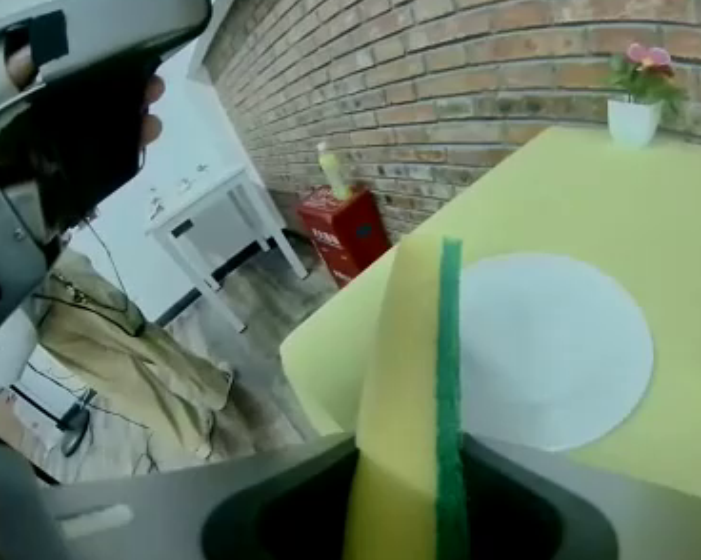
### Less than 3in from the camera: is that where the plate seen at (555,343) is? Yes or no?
no

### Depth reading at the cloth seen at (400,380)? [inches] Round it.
4in

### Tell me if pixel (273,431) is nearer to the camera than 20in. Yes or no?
no

